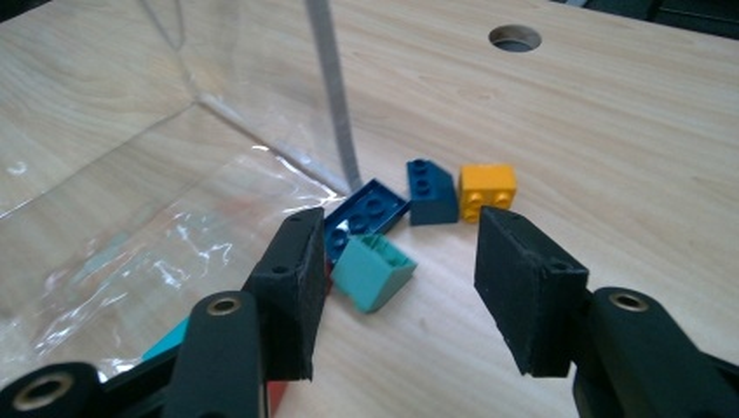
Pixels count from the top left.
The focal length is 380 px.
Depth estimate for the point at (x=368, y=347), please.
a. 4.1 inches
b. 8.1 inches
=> b
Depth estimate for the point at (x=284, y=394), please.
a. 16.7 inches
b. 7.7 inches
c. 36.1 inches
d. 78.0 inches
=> b
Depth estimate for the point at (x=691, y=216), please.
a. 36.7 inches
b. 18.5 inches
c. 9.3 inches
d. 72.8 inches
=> c
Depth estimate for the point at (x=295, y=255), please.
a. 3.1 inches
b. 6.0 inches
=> a
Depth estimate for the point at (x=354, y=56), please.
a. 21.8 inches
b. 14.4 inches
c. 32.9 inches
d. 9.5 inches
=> b
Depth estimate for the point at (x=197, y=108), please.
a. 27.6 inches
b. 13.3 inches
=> b
